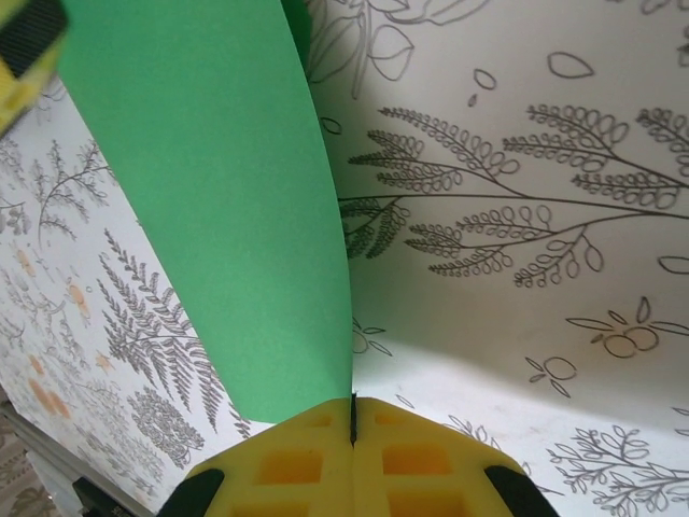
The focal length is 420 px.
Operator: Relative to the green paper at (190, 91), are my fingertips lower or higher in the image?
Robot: In the image, the fingertips appear lower than the green paper at (190, 91).
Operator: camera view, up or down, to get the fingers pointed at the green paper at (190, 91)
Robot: That's a move up.
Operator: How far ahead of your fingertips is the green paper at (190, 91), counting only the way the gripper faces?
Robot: The green paper at (190, 91): 44 millimeters.
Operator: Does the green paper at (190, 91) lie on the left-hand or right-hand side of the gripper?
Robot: Pretty sure it's left.
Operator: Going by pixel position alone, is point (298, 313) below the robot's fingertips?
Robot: No.
